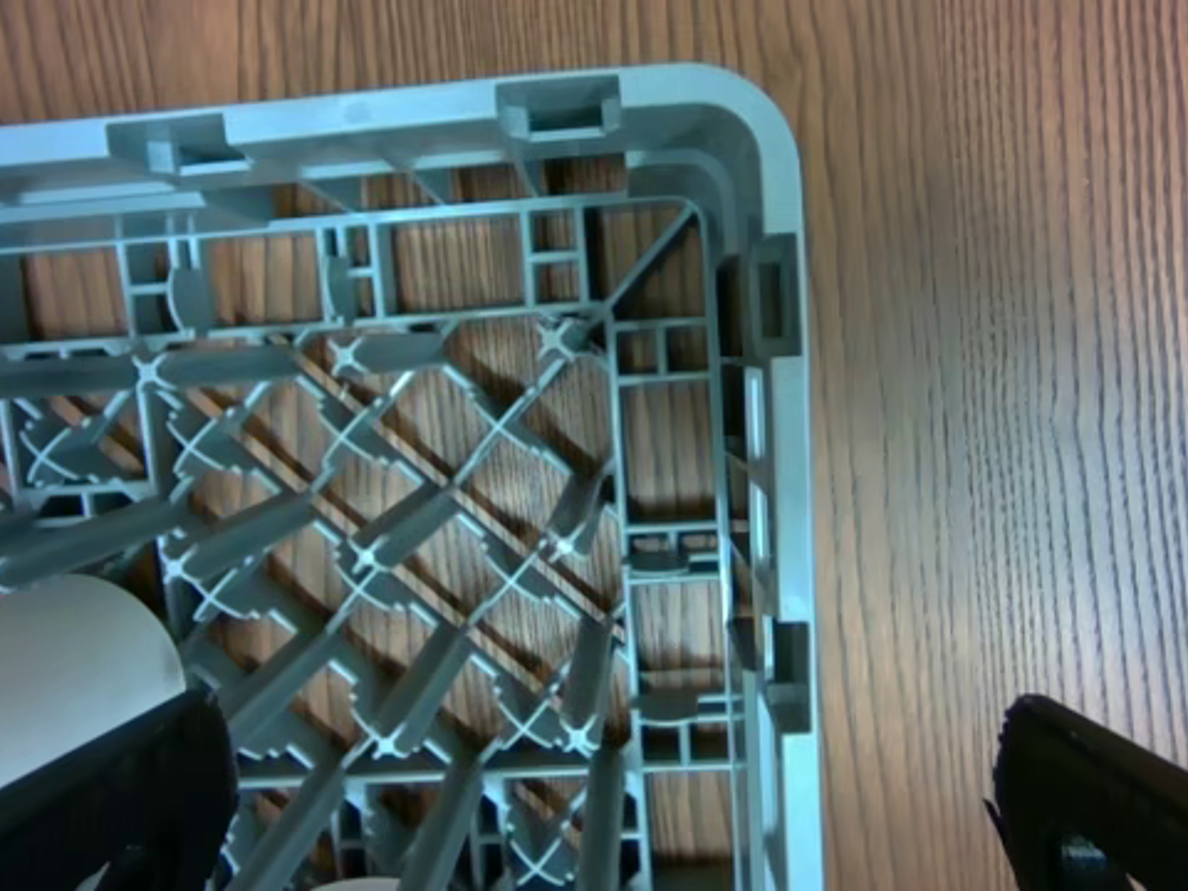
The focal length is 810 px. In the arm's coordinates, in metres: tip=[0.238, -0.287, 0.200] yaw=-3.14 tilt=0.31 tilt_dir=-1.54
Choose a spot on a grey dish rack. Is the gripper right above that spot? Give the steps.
Grey dish rack: at (142, 186)
Spot straight below the gripper: (618, 474)
Gap right in the image ≈ -0.136 m
Gap up in the image ≈ 0.090 m
Image right, in the arm's axes = (cos(yaw), sin(yaw)) = (cos(-3.14), sin(-3.14)) = (-1.000, -0.002)
Image up, in the arm's axes = (-sin(yaw), cos(yaw)) = (0.002, -1.000)
Move = gap right * image right + gap up * image up = -0.136 * (-1.000, -0.002) + 0.090 * (0.002, -1.000) = (0.136, -0.090) m
Target = tip + move = (0.238, -0.287) + (0.136, -0.090) = (0.374, -0.377) m
Length of the move = sqrt(0.136^2 + (-0.090)^2) = 0.163 m
Lined up (within 0.02 m)? 0.163 >= 0.02, so no
